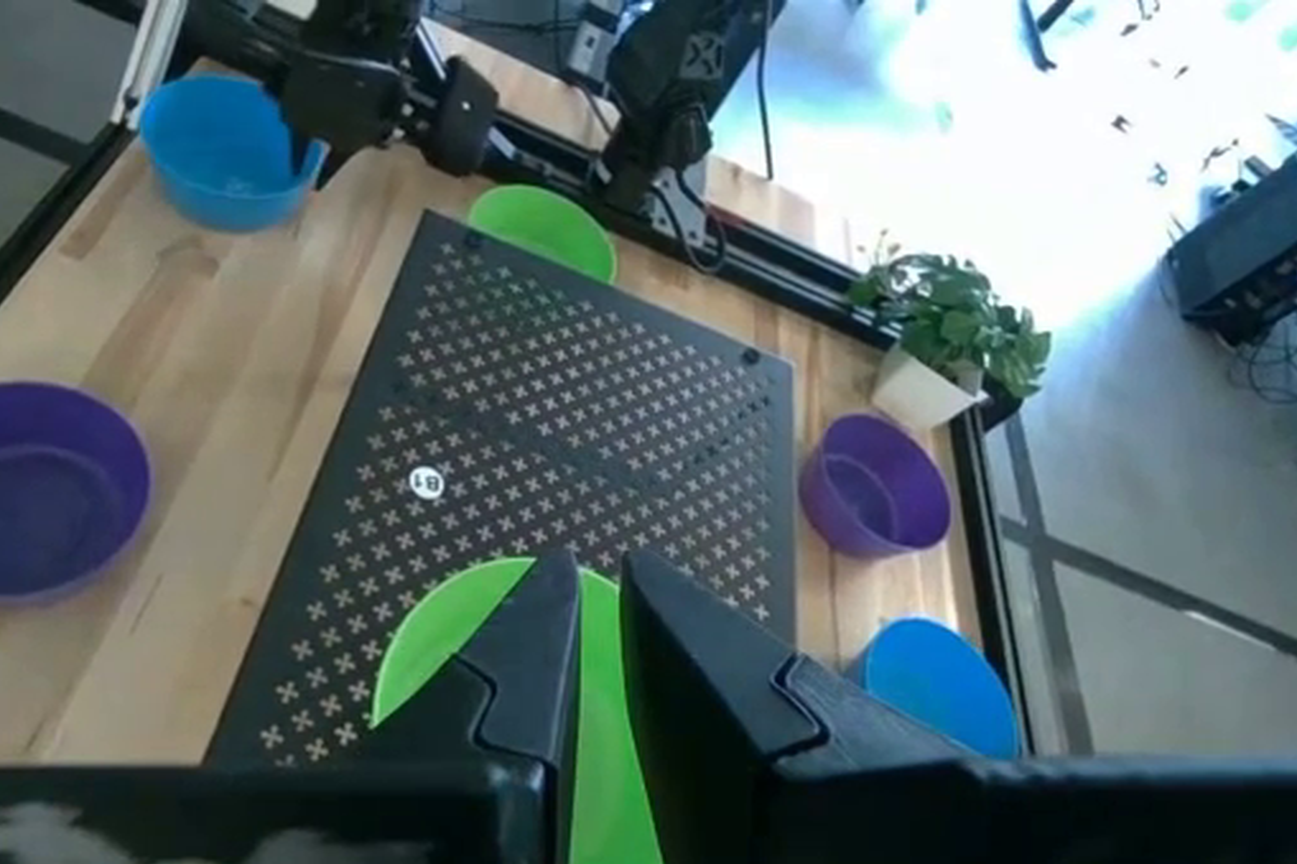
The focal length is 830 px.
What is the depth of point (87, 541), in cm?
43.5
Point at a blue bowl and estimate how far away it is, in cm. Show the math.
Pixel: (217, 138)
Edges: (159, 90), (289, 215)
Span in pixels = sqrt((289 - 159)**2 + (215 - 90)**2) = 180 px
Actual span ~ 11.8 cm
Depth = focal length * actual span / span in pixels = 830 * 11.8 / 180 = 54.4 cm
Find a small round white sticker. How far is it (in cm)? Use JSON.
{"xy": [426, 482], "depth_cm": 35.6}
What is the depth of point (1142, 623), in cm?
209.3
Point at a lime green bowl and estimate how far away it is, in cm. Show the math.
Pixel: (523, 215)
Edges: (482, 197), (615, 254)
Span in pixels = sqrt((615 - 482)**2 + (254 - 197)**2) = 145 px
Actual span ~ 11.3 cm
Depth = focal length * actual span / span in pixels = 830 * 11.3 / 145 = 64.7 cm
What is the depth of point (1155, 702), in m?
1.956
